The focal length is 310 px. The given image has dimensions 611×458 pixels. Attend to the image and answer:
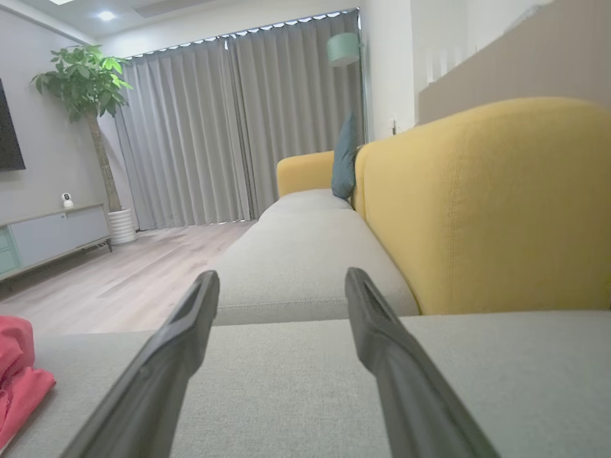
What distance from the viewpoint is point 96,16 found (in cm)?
323.8

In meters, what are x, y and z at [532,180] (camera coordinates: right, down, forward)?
(0.356, -0.075, 0.525)

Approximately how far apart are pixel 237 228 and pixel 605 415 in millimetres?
3359

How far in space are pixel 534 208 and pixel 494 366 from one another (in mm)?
309

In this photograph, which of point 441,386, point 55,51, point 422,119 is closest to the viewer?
point 441,386

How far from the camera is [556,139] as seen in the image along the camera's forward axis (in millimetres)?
518

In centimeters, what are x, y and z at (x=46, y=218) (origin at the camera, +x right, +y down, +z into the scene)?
(-201.7, -9.0, 225.5)

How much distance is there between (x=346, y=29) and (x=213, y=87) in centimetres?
159.3

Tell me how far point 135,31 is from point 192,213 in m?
2.20

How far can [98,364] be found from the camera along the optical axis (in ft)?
1.32

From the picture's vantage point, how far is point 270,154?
382.1 cm

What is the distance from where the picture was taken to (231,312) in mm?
663

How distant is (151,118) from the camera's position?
3.79 metres

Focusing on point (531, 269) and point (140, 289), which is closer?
point (531, 269)

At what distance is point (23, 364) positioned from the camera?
0.36 metres

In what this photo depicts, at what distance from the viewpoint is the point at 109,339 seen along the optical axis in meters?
0.49

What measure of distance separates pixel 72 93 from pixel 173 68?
118.6cm

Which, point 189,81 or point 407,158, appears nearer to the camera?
point 407,158

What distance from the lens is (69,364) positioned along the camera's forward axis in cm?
41.7

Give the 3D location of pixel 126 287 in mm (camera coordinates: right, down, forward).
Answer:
(-1125, 369, 1859)

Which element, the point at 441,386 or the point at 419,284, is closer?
the point at 441,386

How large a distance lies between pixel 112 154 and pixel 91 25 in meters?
1.40

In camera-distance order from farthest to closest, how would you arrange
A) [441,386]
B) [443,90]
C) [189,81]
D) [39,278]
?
[189,81], [39,278], [443,90], [441,386]
